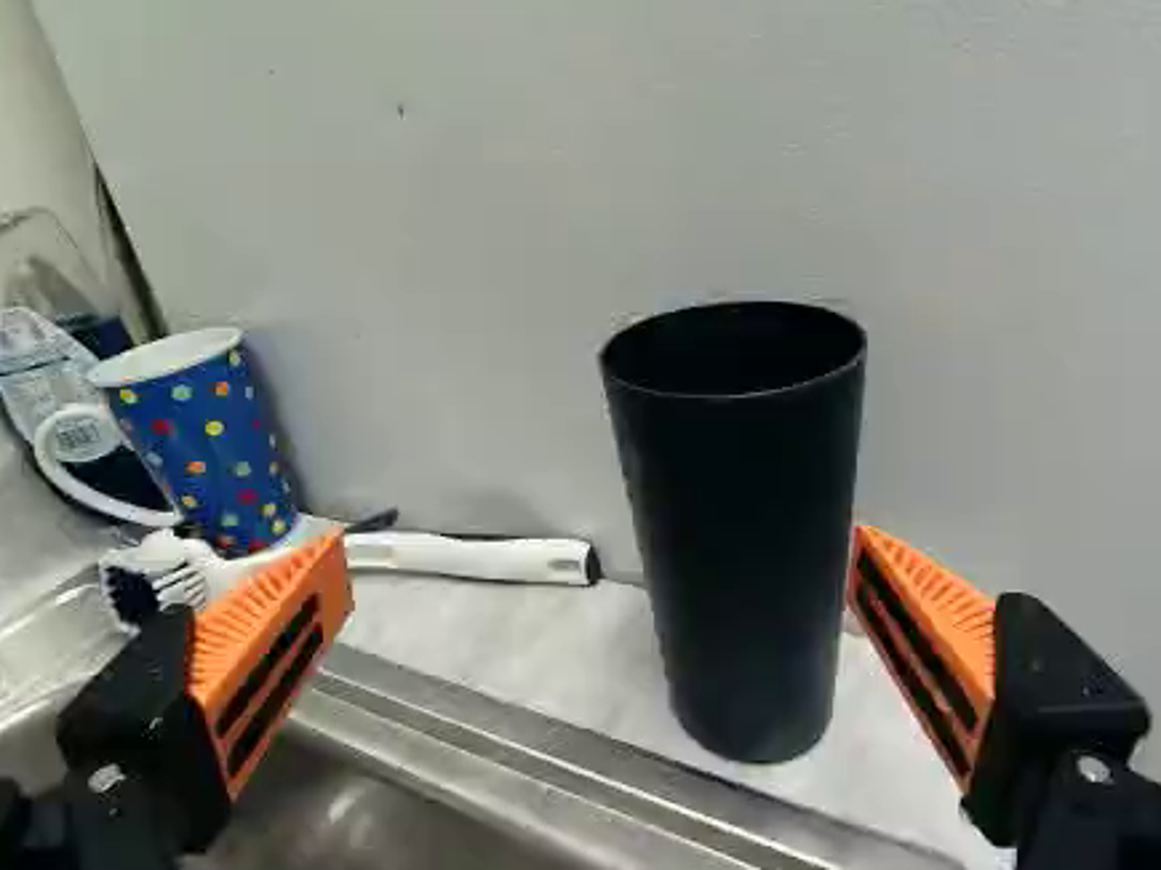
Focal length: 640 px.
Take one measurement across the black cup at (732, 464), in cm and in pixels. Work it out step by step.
Real span ≈ 17.9 cm
Endpoints: (732, 302), (732, 756)
Apparent span = 756 − 302 = 454 px
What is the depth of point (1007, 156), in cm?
20.4
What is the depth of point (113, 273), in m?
0.469
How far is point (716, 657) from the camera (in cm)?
23.2
